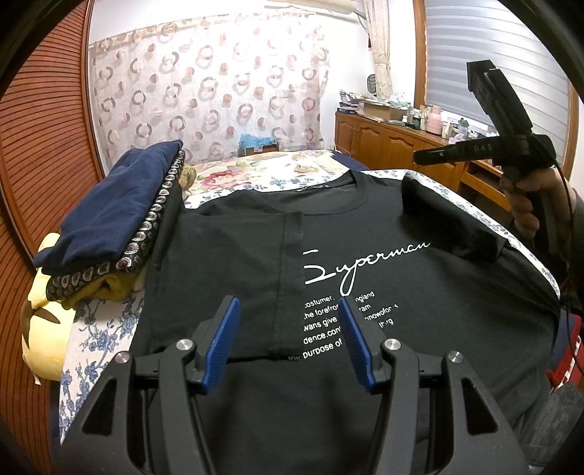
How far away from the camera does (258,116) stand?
1.841m

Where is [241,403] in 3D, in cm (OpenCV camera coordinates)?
(-3.1, 10.2, 11.4)

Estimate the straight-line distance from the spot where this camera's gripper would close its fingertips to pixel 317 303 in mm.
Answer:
60

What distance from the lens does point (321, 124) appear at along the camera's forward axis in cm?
209.4

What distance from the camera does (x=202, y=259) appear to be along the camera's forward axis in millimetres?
218

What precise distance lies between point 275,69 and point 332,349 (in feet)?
7.259

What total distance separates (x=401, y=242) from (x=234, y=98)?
6.622 feet

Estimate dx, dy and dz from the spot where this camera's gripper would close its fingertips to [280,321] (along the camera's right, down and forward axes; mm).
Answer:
(-7, 26, 36)

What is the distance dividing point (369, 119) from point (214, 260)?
1966mm

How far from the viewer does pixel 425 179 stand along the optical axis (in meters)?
0.441

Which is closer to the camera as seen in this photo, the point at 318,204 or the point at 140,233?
the point at 140,233

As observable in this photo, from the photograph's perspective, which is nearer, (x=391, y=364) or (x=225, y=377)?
(x=391, y=364)

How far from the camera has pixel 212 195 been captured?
361 millimetres

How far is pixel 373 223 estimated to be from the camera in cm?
28.2

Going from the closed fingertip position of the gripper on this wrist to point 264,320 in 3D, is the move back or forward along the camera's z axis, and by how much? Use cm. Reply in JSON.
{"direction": "forward", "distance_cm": 3.5}

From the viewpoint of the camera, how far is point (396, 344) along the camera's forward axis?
0.072m

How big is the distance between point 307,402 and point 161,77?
220.1 cm

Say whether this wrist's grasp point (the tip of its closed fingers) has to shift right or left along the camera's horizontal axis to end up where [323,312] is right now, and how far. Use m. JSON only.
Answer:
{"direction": "right", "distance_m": 0.028}

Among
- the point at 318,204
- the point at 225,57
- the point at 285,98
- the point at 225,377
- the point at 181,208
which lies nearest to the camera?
the point at 225,377

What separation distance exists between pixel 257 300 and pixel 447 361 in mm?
151

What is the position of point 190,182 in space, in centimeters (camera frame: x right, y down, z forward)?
(-17.8, -10.8, 36.3)

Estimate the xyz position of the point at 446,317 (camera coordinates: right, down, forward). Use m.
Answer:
(0.143, 0.068, 0.160)

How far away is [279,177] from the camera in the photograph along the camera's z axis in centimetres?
113.9

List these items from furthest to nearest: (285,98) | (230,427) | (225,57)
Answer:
(285,98)
(225,57)
(230,427)

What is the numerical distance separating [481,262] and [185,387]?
32.2 centimetres

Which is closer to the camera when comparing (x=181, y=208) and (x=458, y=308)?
(x=458, y=308)

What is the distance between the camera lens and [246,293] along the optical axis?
0.615 ft
